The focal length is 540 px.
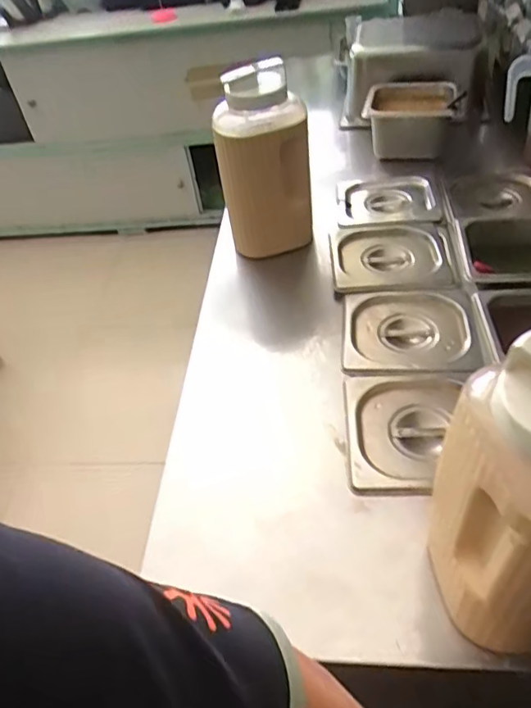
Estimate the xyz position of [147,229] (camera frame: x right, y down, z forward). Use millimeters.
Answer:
(-526, -555, 2413)

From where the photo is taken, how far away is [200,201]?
8.506ft

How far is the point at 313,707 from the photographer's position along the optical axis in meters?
0.302

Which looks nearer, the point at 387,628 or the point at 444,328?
the point at 387,628

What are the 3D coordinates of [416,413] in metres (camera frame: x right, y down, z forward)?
(0.180, 0.071, 0.645)

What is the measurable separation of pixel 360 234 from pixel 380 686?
638 mm

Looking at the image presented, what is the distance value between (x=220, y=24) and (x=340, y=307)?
1.357 meters

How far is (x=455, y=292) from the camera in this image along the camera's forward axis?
762mm

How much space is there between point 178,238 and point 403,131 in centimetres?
159.4

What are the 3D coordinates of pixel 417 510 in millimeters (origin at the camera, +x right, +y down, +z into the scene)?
(152, 157, 544)

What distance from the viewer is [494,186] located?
959 mm

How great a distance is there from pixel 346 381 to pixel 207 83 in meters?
1.567

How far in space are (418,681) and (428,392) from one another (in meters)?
0.314

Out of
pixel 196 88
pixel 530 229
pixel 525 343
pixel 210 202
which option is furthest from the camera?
pixel 210 202

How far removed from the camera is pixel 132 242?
7.991ft

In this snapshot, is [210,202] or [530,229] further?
[210,202]

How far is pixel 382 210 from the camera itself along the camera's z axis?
0.949 metres

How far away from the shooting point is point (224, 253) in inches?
33.73

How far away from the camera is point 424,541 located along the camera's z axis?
20.42 inches

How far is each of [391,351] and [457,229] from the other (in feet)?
0.873

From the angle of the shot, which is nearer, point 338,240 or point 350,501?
point 350,501

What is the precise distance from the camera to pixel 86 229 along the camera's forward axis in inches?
98.58

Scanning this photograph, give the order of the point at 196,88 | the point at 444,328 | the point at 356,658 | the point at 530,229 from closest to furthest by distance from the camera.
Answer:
1. the point at 356,658
2. the point at 444,328
3. the point at 530,229
4. the point at 196,88
